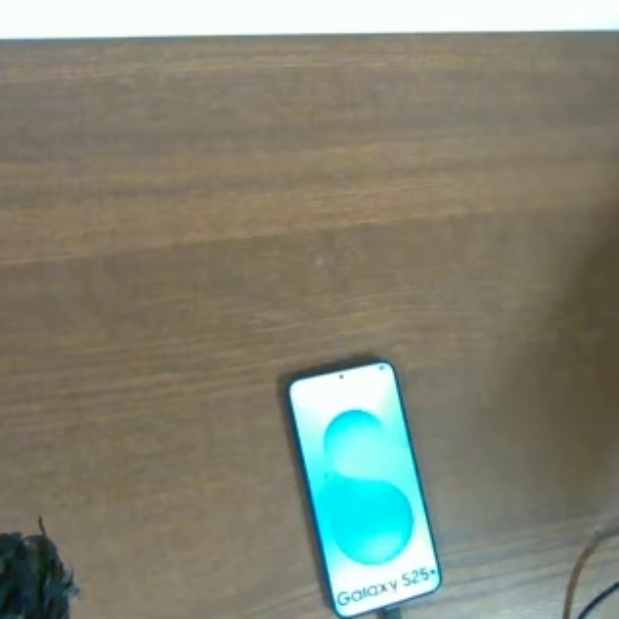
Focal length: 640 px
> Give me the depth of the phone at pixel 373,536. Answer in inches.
16.4in
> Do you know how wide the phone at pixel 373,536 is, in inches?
2.9in
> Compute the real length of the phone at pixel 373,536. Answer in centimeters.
15.8cm
